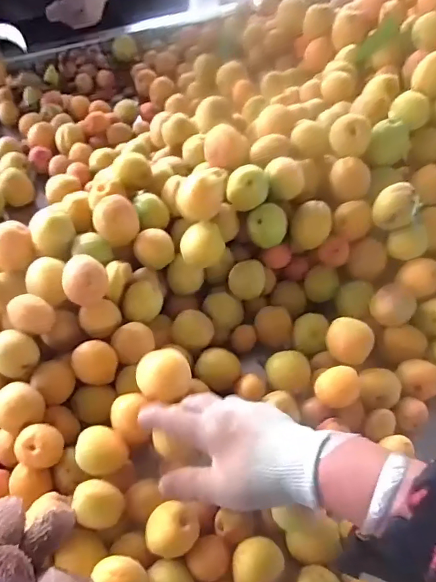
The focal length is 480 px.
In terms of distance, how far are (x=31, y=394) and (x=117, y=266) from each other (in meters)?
0.16

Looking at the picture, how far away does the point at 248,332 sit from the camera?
54.8 centimetres

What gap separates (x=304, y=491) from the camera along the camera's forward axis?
303 millimetres

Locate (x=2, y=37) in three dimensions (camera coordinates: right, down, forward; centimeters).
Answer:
(-31.5, -35.0, 77.5)

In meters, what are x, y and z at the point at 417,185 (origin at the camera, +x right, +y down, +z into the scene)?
(0.228, -0.110, 0.606)

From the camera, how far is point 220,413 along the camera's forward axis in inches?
13.76

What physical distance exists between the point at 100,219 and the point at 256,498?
0.33 m

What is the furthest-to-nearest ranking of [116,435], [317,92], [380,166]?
1. [317,92]
2. [380,166]
3. [116,435]

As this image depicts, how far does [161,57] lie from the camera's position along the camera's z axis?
0.93 m

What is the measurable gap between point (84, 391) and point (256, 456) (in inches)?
8.64

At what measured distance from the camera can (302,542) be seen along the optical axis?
1.253 feet

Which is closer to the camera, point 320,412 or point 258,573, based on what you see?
point 258,573

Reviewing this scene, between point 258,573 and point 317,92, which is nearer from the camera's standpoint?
point 258,573

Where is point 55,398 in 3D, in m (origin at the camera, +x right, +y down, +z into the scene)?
(-0.161, 0.108, 0.454)

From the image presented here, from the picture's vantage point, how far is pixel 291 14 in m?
0.89

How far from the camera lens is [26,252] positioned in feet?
1.73

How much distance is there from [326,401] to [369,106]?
0.38 meters

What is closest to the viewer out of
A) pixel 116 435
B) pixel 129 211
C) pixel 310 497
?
pixel 310 497

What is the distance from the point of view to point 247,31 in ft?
2.89

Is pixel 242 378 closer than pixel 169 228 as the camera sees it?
Yes

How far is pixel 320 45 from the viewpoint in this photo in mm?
829

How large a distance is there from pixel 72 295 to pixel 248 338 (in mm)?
198

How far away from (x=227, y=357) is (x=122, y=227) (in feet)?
0.57
